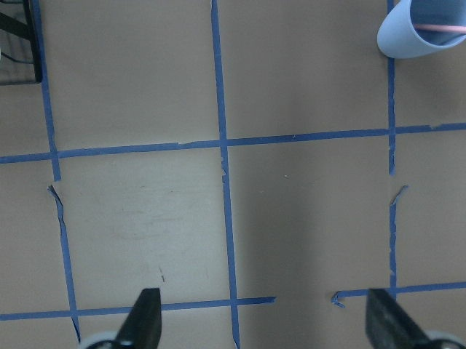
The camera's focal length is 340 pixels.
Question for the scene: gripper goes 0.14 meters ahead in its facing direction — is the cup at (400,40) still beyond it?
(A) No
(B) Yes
B
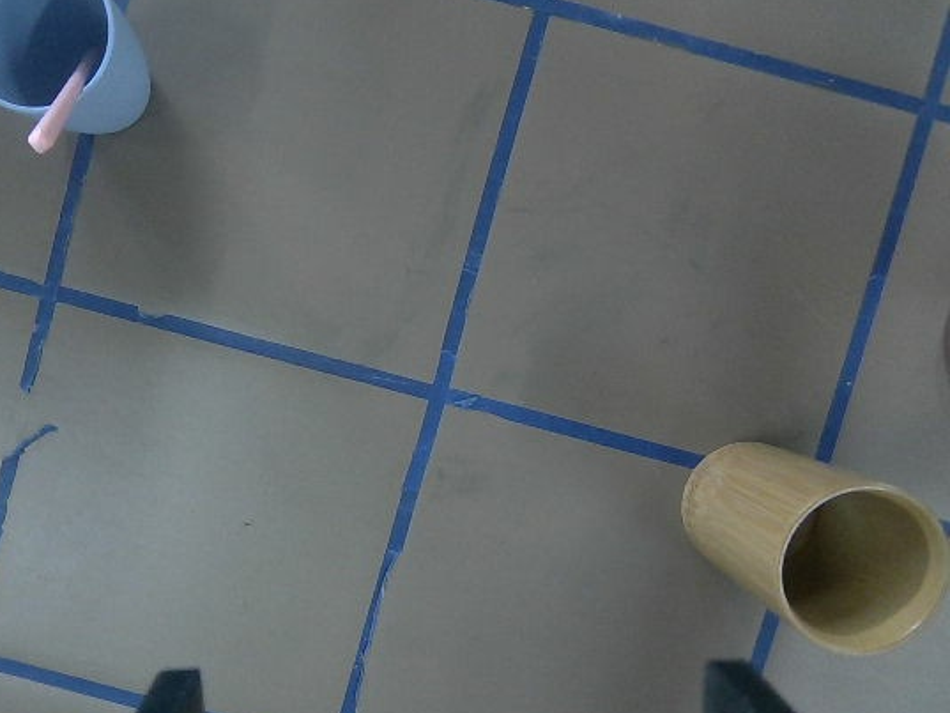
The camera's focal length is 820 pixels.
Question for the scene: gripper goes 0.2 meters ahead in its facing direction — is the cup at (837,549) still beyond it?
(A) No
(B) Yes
B
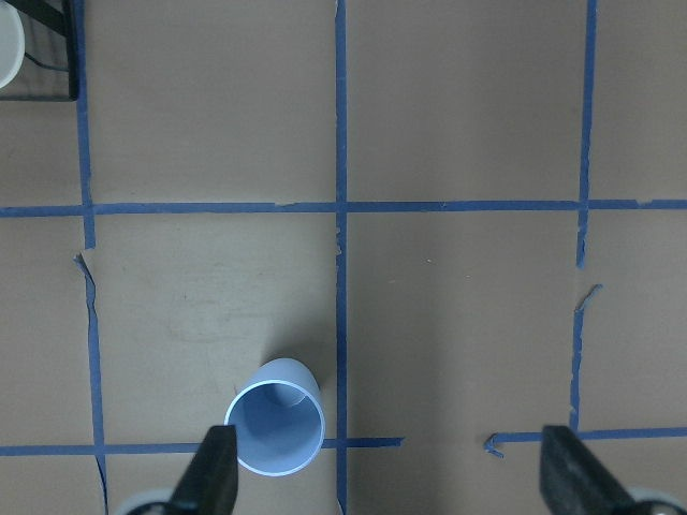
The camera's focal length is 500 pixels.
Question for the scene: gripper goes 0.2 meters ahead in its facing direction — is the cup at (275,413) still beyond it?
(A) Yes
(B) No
A
